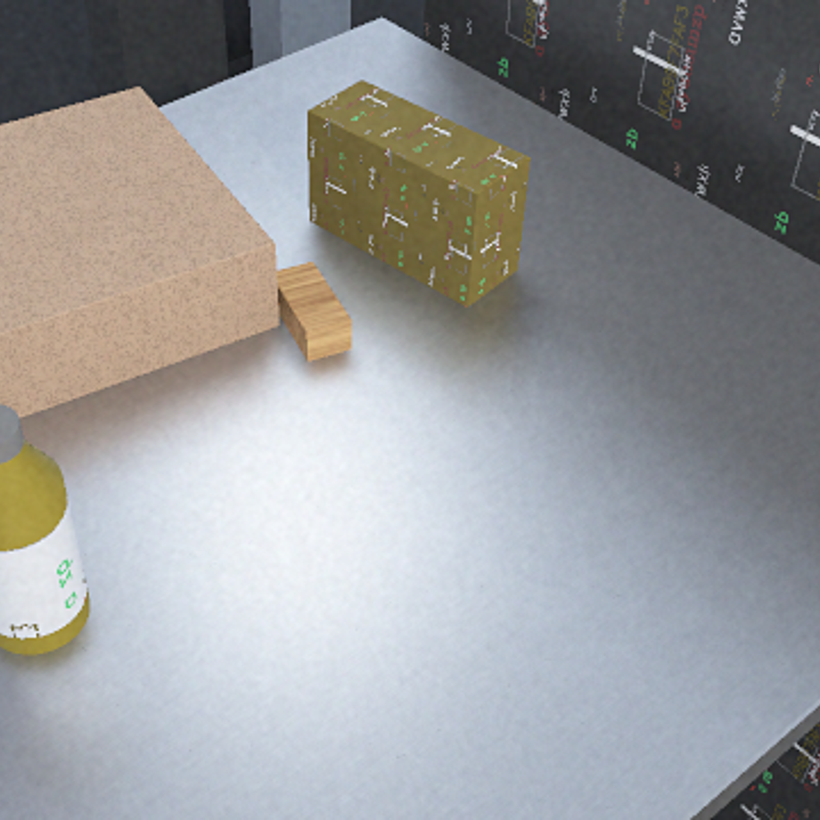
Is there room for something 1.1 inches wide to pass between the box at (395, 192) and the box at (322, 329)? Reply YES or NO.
YES

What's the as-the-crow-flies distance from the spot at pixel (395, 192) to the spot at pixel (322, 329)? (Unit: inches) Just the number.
4.7

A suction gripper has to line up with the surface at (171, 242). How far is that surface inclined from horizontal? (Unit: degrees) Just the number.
0

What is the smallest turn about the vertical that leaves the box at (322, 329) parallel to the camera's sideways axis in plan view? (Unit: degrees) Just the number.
65

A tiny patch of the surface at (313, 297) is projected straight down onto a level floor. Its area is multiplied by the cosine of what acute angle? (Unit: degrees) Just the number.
0

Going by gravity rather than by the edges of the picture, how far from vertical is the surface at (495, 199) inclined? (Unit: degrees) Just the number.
1

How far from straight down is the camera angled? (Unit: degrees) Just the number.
46

